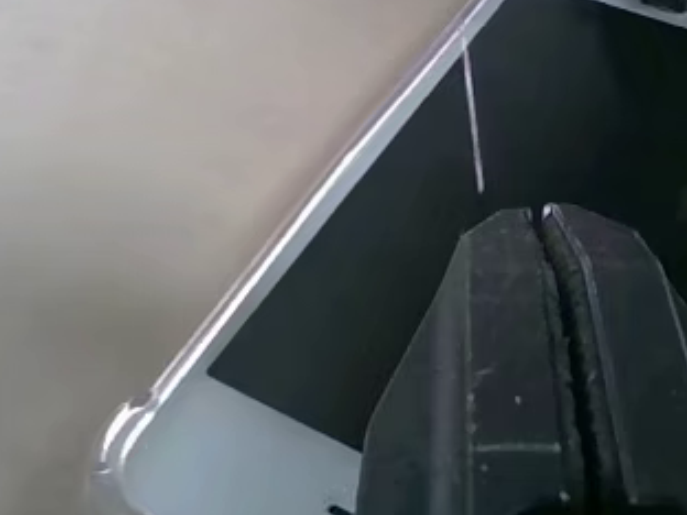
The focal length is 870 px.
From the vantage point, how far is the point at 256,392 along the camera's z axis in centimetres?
10.3

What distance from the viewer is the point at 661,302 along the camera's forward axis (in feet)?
0.225

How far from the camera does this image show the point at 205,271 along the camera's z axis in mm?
115

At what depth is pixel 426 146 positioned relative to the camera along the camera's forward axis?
126 mm

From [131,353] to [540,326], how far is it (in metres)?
0.057

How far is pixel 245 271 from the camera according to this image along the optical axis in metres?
0.114

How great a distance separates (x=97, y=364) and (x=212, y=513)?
24 mm

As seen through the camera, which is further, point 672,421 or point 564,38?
point 564,38

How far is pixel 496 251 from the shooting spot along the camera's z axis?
81 millimetres

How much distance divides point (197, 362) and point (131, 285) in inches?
0.58

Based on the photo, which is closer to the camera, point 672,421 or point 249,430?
point 672,421

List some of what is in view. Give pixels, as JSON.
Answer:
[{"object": "clear plastic phone case", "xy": [124, 456]}, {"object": "white smartphone", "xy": [641, 113]}]

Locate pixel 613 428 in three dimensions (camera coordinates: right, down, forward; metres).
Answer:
(0.019, 0.012, 0.059)

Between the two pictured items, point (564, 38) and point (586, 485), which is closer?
point (586, 485)

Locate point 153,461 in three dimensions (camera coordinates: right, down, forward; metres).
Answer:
(-0.020, 0.022, 0.099)

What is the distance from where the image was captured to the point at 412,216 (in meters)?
0.118

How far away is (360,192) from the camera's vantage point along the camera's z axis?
122 mm

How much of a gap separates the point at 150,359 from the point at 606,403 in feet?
0.203
